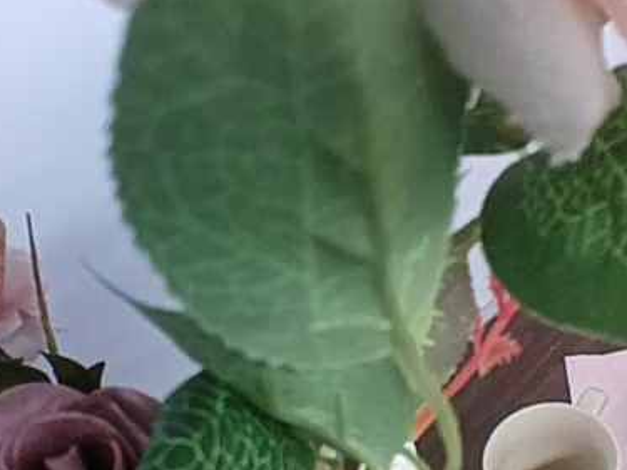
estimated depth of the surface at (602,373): 52 cm.
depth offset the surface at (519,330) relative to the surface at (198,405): 54 cm.
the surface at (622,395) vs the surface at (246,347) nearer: The surface at (246,347).
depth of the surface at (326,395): 7 cm.
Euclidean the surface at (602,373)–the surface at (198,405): 57 cm.
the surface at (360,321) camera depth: 6 cm.
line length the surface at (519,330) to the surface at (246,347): 60 cm.
